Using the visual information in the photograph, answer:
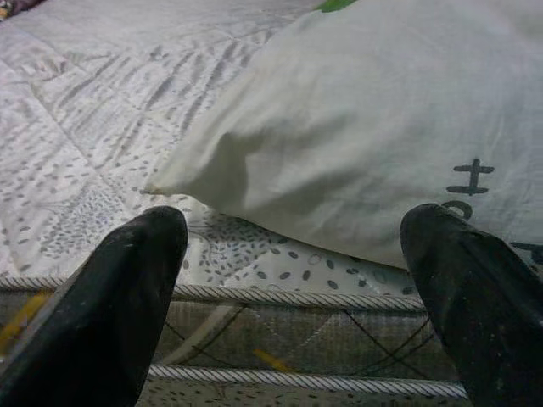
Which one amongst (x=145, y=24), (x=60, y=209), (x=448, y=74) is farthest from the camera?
(x=145, y=24)

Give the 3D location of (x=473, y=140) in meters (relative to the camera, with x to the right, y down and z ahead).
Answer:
(0.105, -0.033, 0.179)

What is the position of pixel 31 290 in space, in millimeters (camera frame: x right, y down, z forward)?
(-187, 68, 266)

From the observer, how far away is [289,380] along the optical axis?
0.884 feet

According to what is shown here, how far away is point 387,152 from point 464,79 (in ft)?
0.18

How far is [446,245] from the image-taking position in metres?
0.08

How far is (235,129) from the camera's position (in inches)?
9.06

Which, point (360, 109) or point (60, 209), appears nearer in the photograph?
point (360, 109)

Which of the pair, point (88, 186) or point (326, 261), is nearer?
point (326, 261)

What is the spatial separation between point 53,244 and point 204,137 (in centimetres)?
16.7

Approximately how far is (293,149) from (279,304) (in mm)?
110

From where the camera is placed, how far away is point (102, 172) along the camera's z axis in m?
0.37

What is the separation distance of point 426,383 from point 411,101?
206 mm

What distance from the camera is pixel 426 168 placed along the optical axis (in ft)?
0.62

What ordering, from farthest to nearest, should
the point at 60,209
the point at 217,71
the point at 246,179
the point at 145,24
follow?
the point at 145,24, the point at 217,71, the point at 60,209, the point at 246,179

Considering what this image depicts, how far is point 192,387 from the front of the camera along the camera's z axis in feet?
0.98

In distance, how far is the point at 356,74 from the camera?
21.1 centimetres

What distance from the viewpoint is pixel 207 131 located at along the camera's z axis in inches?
9.60

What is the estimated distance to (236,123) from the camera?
229 millimetres

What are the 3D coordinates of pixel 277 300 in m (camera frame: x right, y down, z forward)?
(0.003, 0.070, 0.247)

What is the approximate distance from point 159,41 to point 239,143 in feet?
1.97

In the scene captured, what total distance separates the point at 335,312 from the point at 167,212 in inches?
7.13

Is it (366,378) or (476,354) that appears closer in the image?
(476,354)
